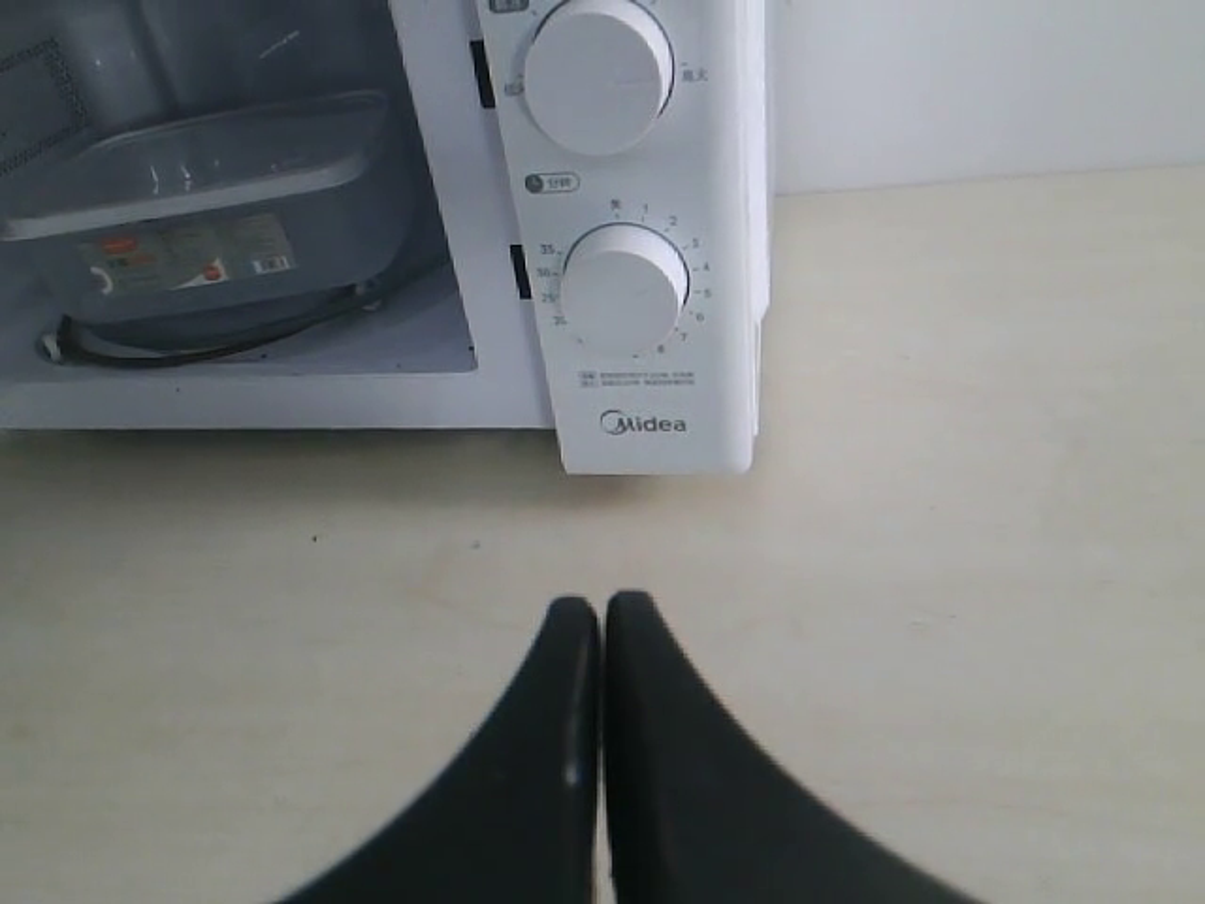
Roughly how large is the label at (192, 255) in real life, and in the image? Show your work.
Actual span ~ 10.7 cm
Opposite edges: (91, 268), (289, 244)
Span in pixels = sqrt((289 - 91)**2 + (268 - 244)**2) = 199 px
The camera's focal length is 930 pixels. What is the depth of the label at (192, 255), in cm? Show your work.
Distance = focal length * actual span / span in pixels = 930 * 10.7 / 199 = 50.0 cm
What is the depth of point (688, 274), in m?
0.337
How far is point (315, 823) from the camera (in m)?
0.296
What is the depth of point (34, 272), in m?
0.519
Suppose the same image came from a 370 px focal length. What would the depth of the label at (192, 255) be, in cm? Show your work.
Distance = focal length * actual span / span in pixels = 370 * 10.7 / 199 = 19.9 cm
